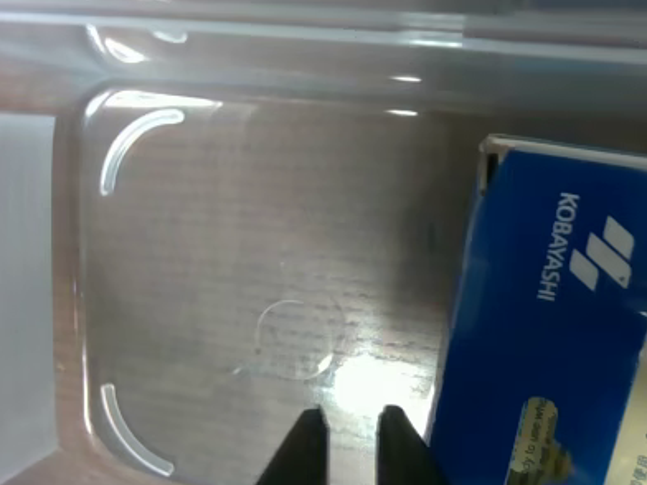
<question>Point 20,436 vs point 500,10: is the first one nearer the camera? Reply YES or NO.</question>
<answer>NO</answer>
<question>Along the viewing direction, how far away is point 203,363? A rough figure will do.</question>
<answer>14 cm</answer>
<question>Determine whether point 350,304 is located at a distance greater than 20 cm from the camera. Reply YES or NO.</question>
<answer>NO</answer>
